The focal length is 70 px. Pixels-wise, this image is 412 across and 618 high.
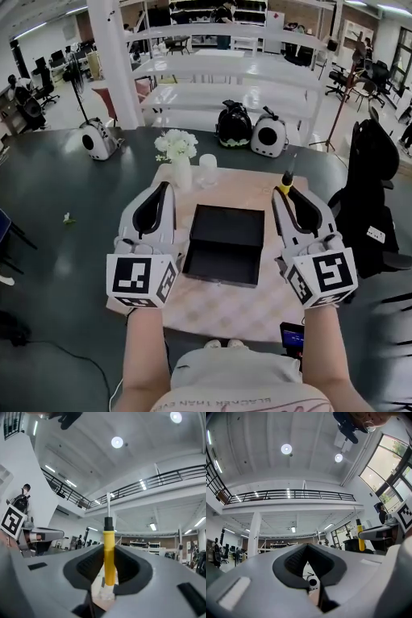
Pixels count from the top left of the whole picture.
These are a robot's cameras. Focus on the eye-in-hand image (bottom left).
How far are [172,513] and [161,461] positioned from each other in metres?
2.641

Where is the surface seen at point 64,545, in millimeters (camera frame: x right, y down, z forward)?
(-2612, 2098, 4090)

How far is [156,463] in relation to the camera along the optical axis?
2.174 metres

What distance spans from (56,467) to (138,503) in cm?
803.5

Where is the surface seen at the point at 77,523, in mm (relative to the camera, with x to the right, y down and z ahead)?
(-2025, 666, 5149)

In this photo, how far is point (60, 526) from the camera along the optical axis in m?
4.221

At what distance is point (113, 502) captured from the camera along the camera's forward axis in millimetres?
2678

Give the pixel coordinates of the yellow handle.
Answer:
(109,561)

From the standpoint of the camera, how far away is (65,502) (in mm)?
3643

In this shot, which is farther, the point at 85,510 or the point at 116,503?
the point at 85,510

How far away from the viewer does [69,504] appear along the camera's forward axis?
148.92 inches

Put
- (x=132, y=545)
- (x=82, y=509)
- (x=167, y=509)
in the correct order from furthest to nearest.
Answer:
(x=132, y=545), (x=82, y=509), (x=167, y=509)

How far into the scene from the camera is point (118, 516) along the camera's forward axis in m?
3.769

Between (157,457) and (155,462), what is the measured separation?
0.319 metres

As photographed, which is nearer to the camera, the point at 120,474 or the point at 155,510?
the point at 155,510

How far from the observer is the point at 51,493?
186.1cm

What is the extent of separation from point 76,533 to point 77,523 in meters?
0.759

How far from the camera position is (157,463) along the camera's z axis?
2122 millimetres
